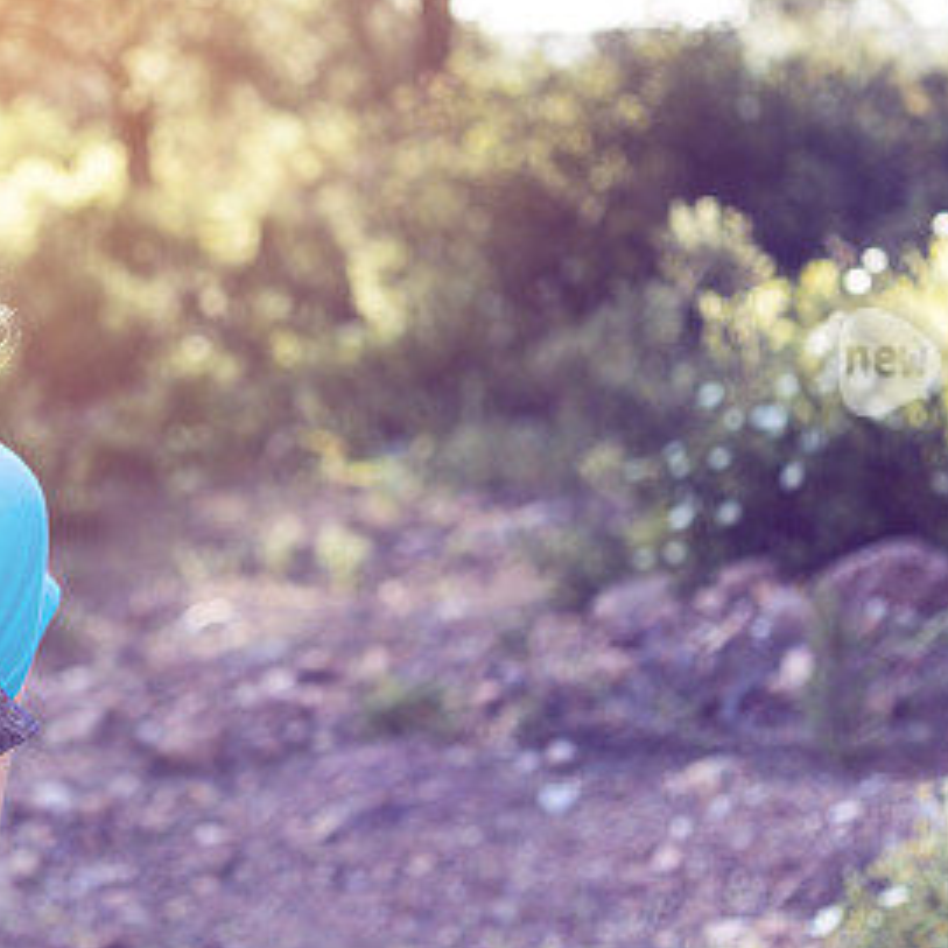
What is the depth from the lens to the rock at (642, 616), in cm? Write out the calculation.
Opposite edges: (599, 634), (674, 582)
Physical size across the view ≈ 24.8 cm
Apparent size = sqrt((674 - 599)^2 + (634 - 582)^2) = 91 px
Focal length ≈ 2190 px
Distance = focal length * physical size / apparent size = 2190 * 24.8 / 91 = 596.8 cm
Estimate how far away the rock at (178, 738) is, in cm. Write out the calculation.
Opposite edges: (133, 738), (223, 738)
Physical size across the view ≈ 23.3 cm
Apparent size = 223 - 133 = 90 px
Distance = focal length * physical size / apparent size = 2190 * 23.3 / 90 = 567.0 cm
